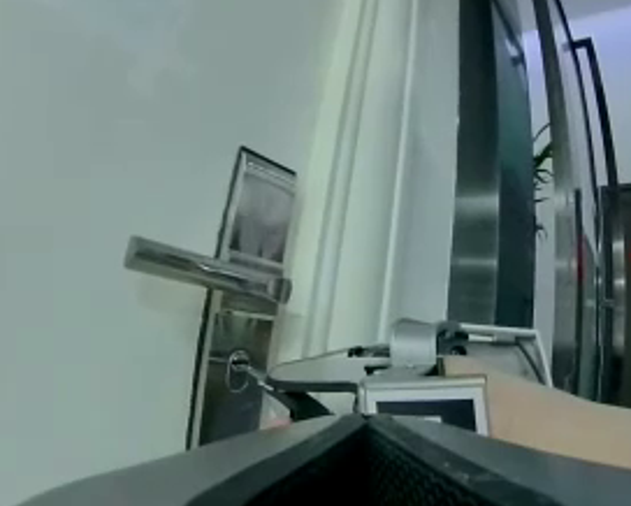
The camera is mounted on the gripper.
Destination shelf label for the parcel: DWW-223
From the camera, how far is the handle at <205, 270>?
24.9 cm.
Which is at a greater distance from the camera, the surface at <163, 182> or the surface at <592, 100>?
The surface at <592, 100>.
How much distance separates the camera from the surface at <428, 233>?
48.9 cm.
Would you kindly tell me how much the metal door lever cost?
I'm sorry, but I can't tell its price from the photo.
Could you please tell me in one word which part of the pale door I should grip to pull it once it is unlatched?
Handle
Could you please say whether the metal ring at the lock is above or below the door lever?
The metal ring is below the door lever.
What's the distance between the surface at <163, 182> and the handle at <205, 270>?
9.0 cm.
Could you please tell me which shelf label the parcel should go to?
DWW-223
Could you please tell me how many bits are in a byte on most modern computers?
Eight bits
